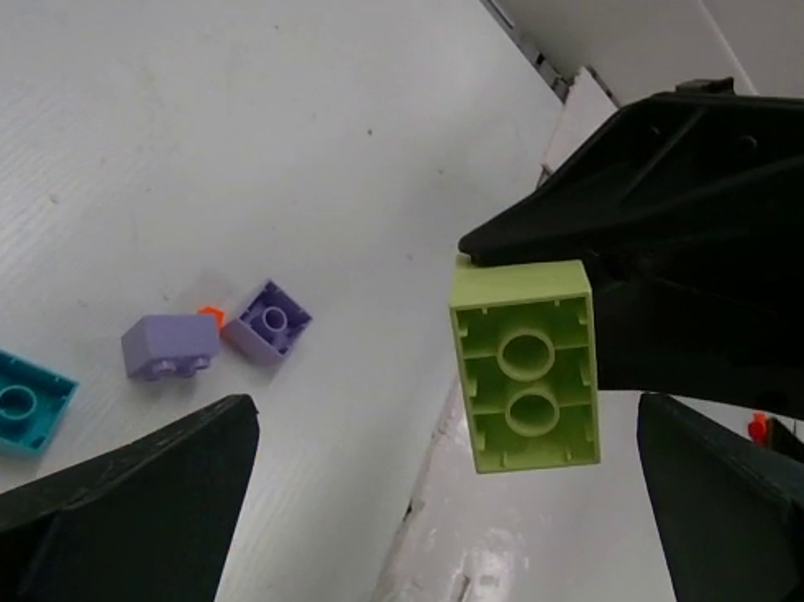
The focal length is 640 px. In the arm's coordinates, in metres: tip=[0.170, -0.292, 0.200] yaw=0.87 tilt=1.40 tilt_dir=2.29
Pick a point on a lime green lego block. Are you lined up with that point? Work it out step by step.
Lime green lego block: pixel (522, 319)
Spot straight below the gripper: (160, 517)
Gap right in the image ≈ 0.006 m
Gap up in the image ≈ 0.017 m
Image right, in the arm's axes = (cos(yaw), sin(yaw)) = (cos(0.87), sin(0.87)) = (0.645, 0.764)
Image up, in the arm's axes = (-sin(yaw), cos(yaw)) = (-0.764, 0.645)
Move = gap right · image right + gap up · image up = 0.006 · (0.645, 0.764) + 0.017 · (-0.764, 0.645) = (-0.009, 0.016) m
Target = tip + move = (0.170, -0.292) + (-0.009, 0.016) = (0.161, -0.276) m
Distance to move = √((-0.009)² + 0.016²) = 0.018 m
Lined up (within 0.02 m)? 0.018 < 0.02, so yes
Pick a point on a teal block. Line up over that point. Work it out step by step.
Teal block: pixel (12, 405)
Spot straight below the gripper: (160, 517)
Gap right in the image ≈ -0.067 m
Gap up in the image ≈ 0.031 m
Image right, in the arm's axes = (cos(yaw), sin(yaw)) = (cos(0.87), sin(0.87)) = (0.645, 0.764)
Image up, in the arm's axes = (-sin(yaw), cos(yaw)) = (-0.764, 0.645)
Move = gap right · image right + gap up · image up = -0.067 · (0.645, 0.764) + 0.031 · (-0.764, 0.645) = (-0.067, -0.031) m
Target = tip + move = (0.170, -0.292) + (-0.067, -0.031) = (0.103, -0.323) m
Distance to move = √((-0.067)² + (-0.031)²) = 0.074 m
Already lined up (within 0.02 m)? 0.074 ≥ 0.02, so no
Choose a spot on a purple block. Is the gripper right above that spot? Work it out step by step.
Purple block: pixel (164, 345)
Spot straight below the gripper: (160, 517)
Gap right in the image ≈ -0.021 m
Gap up in the image ≈ 0.066 m
Image right, in the arm's axes = (cos(yaw), sin(yaw)) = (cos(0.87), sin(0.87)) = (0.645, 0.764)
Image up, in the arm's axes = (-sin(yaw), cos(yaw)) = (-0.764, 0.645)
Move = gap right · image right + gap up · image up = -0.021 · (0.645, 0.764) + 0.066 · (-0.764, 0.645) = (-0.064, 0.027) m
Target = tip + move = (0.170, -0.292) + (-0.064, 0.027) = (0.106, -0.265) m
Distance to move = √((-0.064)² + 0.027²) = 0.069 m
Lined up (within 0.02 m)? 0.069 ≥ 0.02, so no
